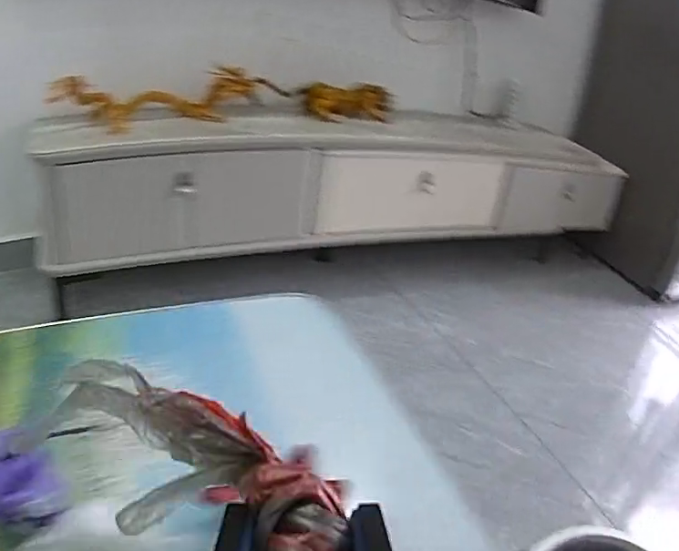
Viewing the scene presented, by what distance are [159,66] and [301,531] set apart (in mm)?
1410

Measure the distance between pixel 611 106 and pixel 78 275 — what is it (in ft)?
6.082

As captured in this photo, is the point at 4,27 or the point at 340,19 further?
the point at 340,19

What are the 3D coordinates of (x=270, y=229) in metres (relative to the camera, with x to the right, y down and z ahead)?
(-0.166, -0.114, 1.347)

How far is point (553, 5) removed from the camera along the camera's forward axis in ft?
5.665

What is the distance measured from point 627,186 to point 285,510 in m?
2.077

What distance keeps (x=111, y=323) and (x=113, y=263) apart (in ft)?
2.752

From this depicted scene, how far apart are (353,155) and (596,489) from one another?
3.050 ft

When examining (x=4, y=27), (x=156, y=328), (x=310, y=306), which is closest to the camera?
(x=156, y=328)

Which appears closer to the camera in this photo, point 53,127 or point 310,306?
point 310,306

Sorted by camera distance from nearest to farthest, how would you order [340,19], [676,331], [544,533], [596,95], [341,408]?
1. [341,408]
2. [544,533]
3. [340,19]
4. [676,331]
5. [596,95]

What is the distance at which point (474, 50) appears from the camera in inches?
66.53

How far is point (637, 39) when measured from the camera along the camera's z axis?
1.697 metres

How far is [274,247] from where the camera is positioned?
1.381 meters

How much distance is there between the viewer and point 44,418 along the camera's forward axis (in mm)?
322

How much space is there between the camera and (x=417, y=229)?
5.116 ft

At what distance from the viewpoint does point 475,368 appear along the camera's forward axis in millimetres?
1262

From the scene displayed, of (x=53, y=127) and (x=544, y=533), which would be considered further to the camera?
(x=53, y=127)

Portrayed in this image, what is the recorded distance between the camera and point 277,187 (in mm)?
1295

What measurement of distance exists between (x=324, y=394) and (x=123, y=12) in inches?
47.63

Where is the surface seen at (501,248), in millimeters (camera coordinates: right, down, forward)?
(566, -107, 1909)

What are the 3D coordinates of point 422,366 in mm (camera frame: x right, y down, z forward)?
(186, 201, 1231)

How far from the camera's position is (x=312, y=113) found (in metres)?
1.430
